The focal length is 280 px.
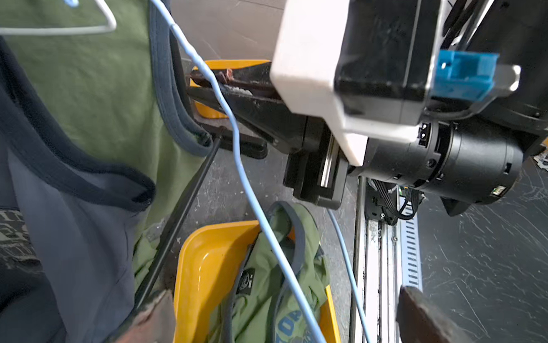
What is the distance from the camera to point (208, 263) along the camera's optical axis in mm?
548

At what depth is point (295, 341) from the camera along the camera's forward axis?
43.1 centimetres

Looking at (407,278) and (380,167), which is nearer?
(380,167)

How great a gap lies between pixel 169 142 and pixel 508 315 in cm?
66.8

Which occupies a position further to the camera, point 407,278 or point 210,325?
point 407,278

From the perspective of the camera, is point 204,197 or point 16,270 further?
point 204,197

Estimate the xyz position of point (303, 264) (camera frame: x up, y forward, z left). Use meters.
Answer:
(-0.133, 0.445, -0.046)

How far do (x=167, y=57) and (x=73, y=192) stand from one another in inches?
5.42

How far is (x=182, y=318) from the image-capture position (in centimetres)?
47.0

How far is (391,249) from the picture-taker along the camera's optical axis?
23.21 inches

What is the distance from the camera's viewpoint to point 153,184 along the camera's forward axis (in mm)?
321

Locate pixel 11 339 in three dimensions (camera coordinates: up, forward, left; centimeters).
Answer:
(-19.5, 38.2, 32.9)

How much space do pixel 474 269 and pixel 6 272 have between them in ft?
2.604

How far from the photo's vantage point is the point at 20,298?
41.0 centimetres

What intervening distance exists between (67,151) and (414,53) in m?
0.252

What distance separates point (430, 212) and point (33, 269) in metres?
0.720

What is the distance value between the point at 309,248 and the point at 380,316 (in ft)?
0.676

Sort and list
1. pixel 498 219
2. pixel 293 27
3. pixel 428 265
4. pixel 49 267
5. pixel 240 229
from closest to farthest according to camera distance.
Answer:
pixel 293 27 → pixel 49 267 → pixel 240 229 → pixel 428 265 → pixel 498 219

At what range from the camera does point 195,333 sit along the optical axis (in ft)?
1.606

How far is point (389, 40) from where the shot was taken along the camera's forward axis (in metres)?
0.066

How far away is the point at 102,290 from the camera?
1.211 ft

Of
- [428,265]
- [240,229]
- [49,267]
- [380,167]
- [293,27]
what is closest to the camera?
[293,27]

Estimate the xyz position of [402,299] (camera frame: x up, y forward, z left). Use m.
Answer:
(-0.039, 0.093, -0.042)
